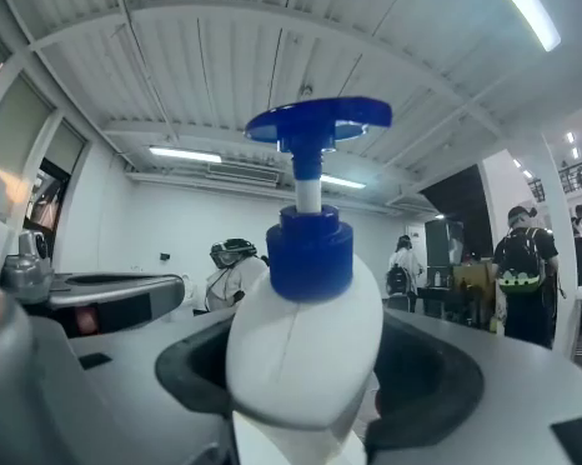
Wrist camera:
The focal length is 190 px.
how far away is the spot at pixel x=275, y=204 from the bottle @ x=305, y=343 Best guess: 3.98 meters.
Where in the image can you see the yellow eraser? There isn't a yellow eraser in this view.
